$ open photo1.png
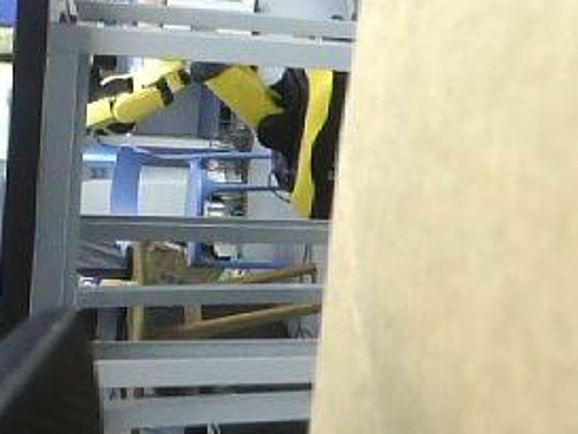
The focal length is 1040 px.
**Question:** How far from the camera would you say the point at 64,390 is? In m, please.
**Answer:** 0.11 m

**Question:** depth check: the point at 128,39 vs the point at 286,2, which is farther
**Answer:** the point at 286,2

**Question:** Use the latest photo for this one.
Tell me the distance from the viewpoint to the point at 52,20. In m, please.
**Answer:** 1.81 m

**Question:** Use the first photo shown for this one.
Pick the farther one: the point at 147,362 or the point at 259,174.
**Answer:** the point at 259,174

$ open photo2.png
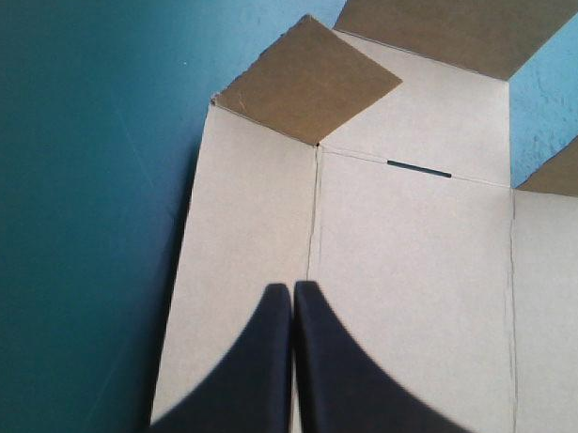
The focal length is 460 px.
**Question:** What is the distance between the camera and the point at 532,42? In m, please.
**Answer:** 0.40 m

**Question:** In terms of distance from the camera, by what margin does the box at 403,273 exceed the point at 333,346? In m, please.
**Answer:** 0.28 m

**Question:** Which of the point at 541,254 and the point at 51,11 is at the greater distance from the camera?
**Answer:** the point at 541,254

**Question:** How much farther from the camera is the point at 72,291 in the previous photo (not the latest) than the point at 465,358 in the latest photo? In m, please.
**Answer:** 1.59 m

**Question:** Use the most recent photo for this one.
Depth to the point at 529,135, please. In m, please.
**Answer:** 0.43 m

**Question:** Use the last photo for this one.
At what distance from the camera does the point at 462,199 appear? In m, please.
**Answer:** 0.40 m

